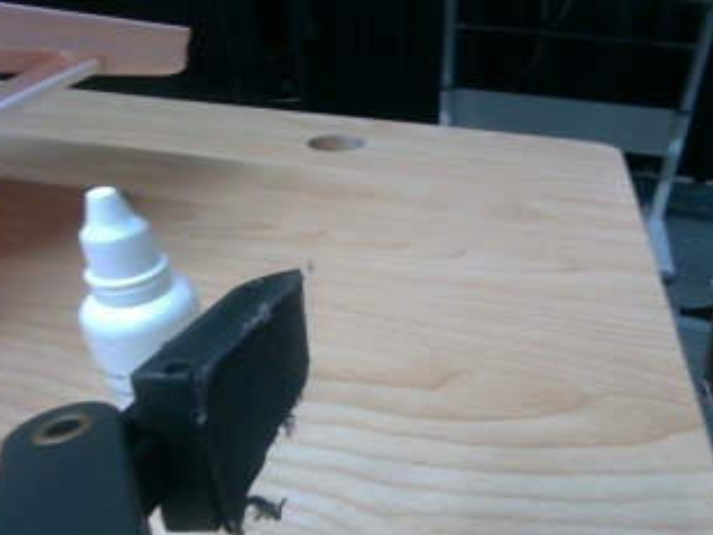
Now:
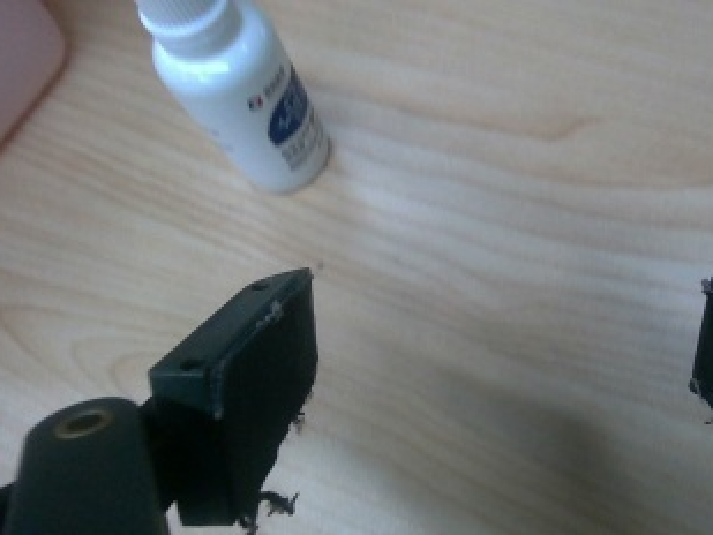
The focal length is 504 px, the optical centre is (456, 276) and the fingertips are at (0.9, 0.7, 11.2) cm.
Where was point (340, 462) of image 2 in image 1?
out of view
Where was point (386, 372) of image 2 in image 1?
out of view
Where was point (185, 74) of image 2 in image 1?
[109, 318]
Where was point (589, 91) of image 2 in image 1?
[458, 352]
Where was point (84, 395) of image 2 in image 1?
out of view
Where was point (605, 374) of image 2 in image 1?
out of view
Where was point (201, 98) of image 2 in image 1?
[116, 337]
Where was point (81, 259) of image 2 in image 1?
out of view
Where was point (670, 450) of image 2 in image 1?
out of view
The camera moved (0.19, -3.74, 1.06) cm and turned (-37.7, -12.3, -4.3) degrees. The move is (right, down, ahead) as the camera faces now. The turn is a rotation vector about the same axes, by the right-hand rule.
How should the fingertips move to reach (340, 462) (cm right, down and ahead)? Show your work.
Match in image 1: out of view, so can't triangulate
Estimated depth ≈ 13.5 cm
Right of the camera = (x - centre x) * depth / focal length = (340 - 456) * 13.5 / 504 = -3.1 cm
Down from the camera = (y - centre y) * depth / focal length = (462 - 276) * 13.5 / 504 = 5.0 cm
From the fingertips = (right, down, depth) - fingertips = (-3.1, 5.0, 13.5) - (0.9, 0.7, 11.2) = (-4.0, 4.3, 2.3) cm
Would the fingertips close on that exact spot? no
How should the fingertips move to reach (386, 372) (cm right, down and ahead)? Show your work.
Match in image 1: out of view, so can't triangulate
Estimated depth ≈ 14.2 cm
Right of the camera = (x - centre x) * depth / focal length = (386 - 456) * 14.2 / 504 = -2.0 cm
Down from the camera = (y - centre y) * depth / focal length = (372 - 276) * 14.2 / 504 = 2.7 cm
From the fingertips = (right, down, depth) - fingertips = (-2.0, 2.7, 14.2) - (0.9, 0.7, 11.2) = (-2.9, 2.0, 3.0) cm
Would the fingertips close on that exact spot? no
